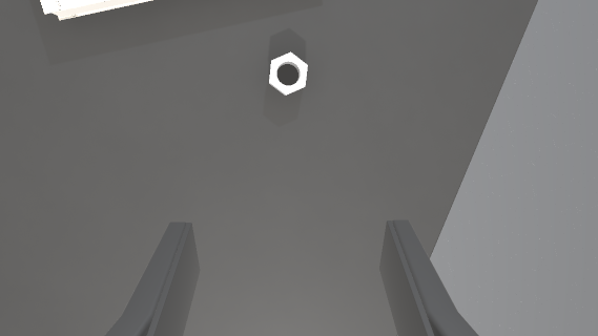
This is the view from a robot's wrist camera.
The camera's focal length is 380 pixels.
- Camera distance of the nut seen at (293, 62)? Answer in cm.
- Approximately 26.5 cm.
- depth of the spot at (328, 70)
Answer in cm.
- Approximately 28.1 cm.
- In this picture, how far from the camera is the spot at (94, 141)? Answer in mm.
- Approximately 275 mm.
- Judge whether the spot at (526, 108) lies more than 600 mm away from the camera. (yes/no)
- Yes.
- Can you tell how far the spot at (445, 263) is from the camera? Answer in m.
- Approximately 1.299 m.
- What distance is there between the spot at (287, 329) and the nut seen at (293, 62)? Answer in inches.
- Approximately 8.2 in.
